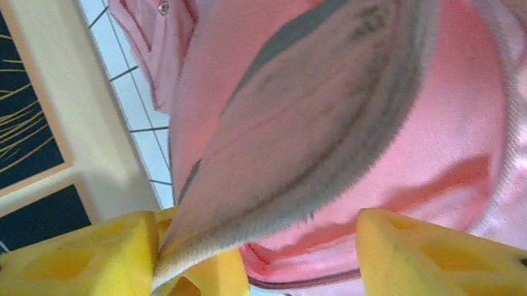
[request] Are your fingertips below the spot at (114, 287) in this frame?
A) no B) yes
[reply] A
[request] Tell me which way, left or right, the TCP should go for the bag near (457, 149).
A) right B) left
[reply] A
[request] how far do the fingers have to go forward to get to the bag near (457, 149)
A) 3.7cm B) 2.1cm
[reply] A
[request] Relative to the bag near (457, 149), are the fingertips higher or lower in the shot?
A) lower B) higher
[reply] A
